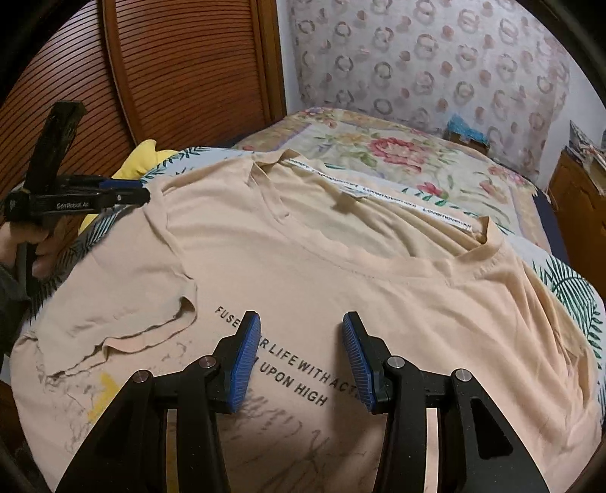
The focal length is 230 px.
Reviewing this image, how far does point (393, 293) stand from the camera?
5.78 inches

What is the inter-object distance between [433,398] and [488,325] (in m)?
0.102

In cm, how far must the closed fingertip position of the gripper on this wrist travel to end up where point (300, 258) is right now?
5.5

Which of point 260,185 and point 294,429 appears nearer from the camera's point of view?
point 294,429

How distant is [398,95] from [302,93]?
2.577 feet

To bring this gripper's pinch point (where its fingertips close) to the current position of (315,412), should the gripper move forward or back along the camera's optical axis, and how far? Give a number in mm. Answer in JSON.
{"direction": "back", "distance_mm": 27}

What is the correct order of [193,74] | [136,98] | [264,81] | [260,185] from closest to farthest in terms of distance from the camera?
[260,185], [136,98], [193,74], [264,81]

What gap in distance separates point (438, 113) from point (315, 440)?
1866 millimetres

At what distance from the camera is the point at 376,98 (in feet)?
4.556

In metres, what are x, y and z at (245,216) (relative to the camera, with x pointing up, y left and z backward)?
(0.036, 0.049, -0.201)

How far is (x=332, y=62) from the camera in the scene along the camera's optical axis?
1312mm

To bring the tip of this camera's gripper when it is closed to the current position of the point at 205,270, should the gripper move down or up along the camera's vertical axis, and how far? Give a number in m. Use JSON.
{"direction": "up", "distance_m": 0.026}

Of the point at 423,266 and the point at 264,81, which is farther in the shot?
the point at 264,81

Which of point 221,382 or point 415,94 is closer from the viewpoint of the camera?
point 221,382

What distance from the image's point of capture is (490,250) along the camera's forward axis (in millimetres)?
156

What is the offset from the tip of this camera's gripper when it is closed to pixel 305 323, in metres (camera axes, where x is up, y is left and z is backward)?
(-0.004, -0.002, -0.009)

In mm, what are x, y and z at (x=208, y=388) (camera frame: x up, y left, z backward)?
(-44, 31, -65)

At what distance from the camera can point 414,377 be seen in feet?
0.220

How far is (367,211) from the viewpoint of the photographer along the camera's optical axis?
20.1 cm

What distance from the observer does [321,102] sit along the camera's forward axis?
1610 millimetres

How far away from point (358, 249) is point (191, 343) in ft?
0.445

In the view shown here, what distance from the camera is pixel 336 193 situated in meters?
0.220

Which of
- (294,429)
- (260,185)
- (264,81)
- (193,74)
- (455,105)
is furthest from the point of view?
(455,105)

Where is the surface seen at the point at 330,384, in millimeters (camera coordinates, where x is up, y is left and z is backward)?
(-68, -16, -112)

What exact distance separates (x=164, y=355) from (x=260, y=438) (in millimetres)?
78

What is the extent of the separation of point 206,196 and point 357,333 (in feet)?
0.641

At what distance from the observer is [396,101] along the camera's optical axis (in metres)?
1.333
